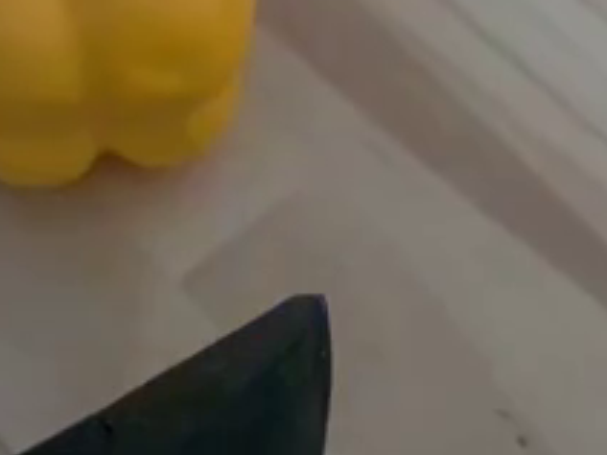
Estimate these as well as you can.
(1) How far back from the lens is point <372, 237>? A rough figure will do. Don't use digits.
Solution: Two hundred thirty-five millimetres
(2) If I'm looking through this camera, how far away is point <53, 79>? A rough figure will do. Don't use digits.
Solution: One hundred eighty-six millimetres
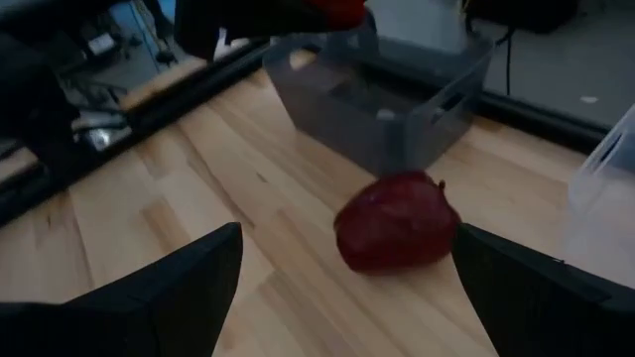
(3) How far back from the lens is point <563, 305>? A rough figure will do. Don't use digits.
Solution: Sixty-four millimetres
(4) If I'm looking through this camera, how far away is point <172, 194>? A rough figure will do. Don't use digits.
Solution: Three hundred fifty-six millimetres
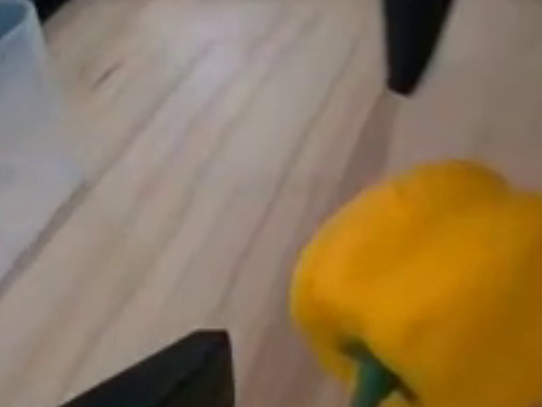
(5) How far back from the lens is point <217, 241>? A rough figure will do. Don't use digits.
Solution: Three hundred sixty-seven millimetres
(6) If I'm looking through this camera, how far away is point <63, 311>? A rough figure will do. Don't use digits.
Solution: Three hundred fifty-six millimetres
